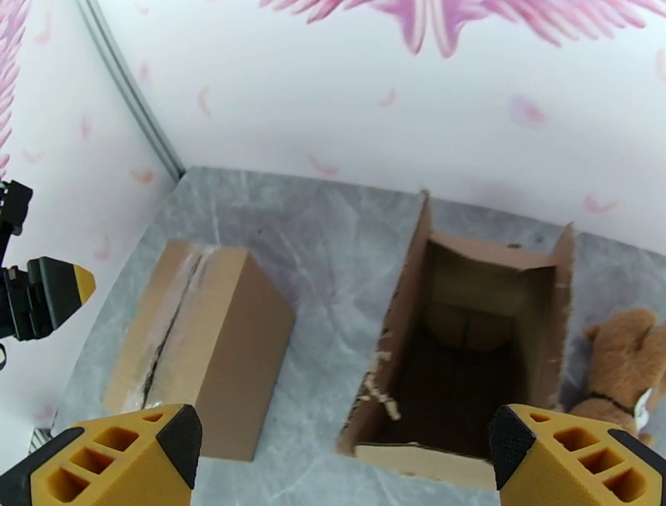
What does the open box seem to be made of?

It seems to be made of cardboard.

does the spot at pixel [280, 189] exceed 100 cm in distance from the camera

Nope

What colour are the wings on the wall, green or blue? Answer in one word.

Pink

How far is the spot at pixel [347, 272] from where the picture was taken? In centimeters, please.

53.5 cm

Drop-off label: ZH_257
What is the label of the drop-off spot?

ZH_257

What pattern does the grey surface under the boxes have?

A marble-like pattern with pale veins

